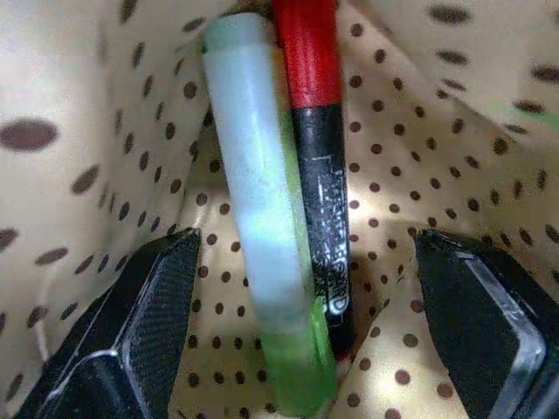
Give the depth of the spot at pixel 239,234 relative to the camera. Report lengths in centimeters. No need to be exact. 9
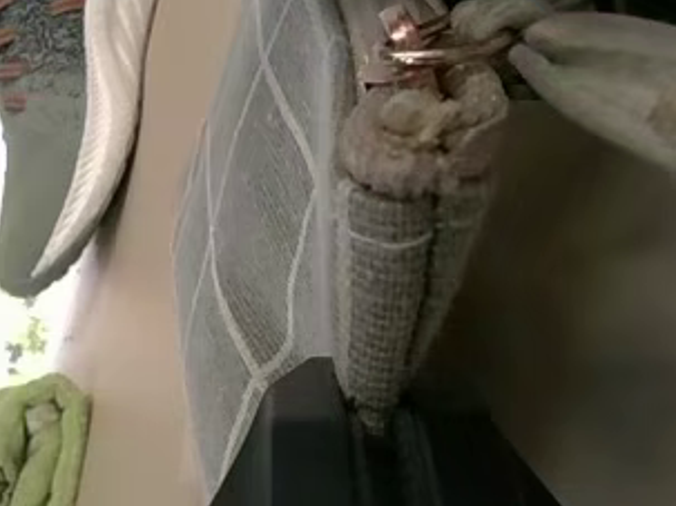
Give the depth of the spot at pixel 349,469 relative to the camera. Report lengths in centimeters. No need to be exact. 7
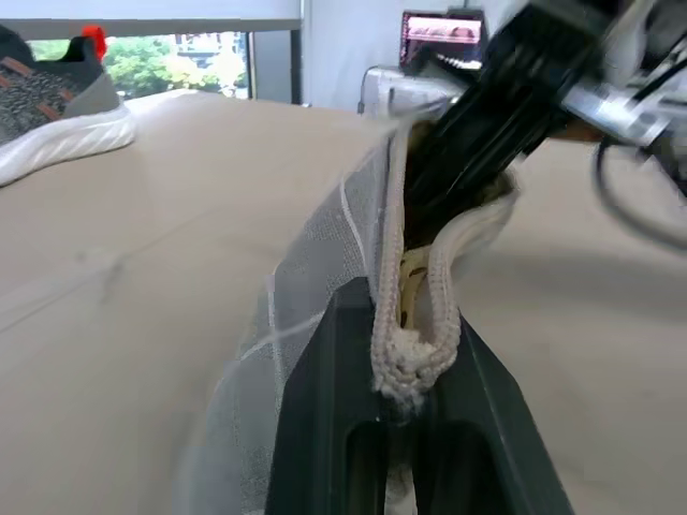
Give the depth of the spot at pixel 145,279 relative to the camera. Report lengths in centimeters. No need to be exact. 27
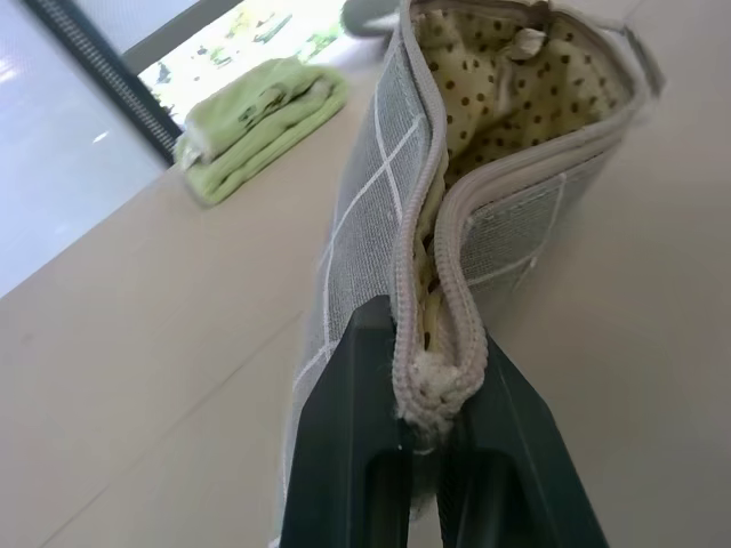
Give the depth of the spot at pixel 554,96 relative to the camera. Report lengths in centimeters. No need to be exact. 16
